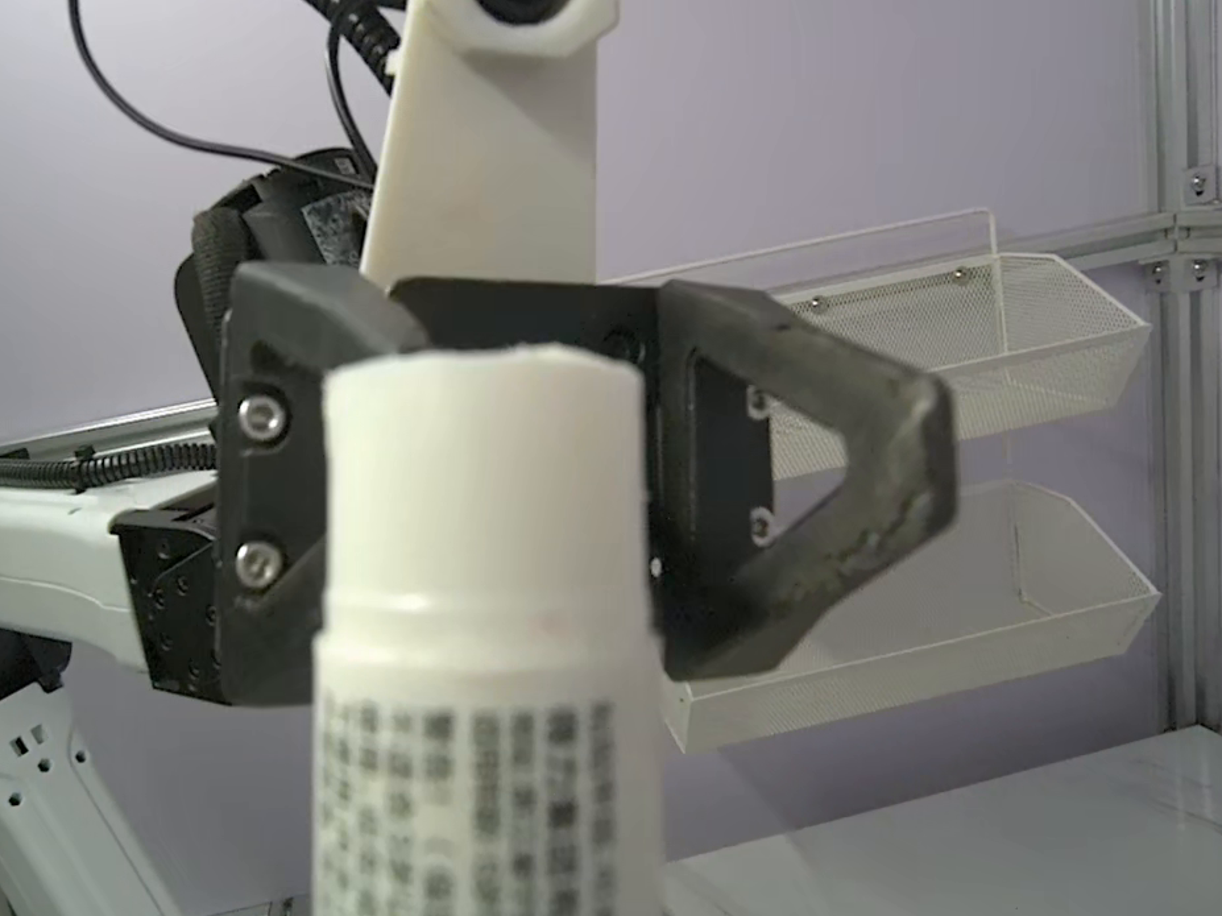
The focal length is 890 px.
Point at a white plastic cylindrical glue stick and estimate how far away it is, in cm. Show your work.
Location: (491, 659)
Endpoints: (315, 792), (659, 792)
Size in the image = 659 - 315 = 344 px
Actual size: about 2.3 cm
Distance from the camera = focal length * actual size / size in the image = 890 * 2.3 / 344 = 6.0 cm
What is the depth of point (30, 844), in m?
0.418
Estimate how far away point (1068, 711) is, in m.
0.783
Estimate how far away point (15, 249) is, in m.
0.656
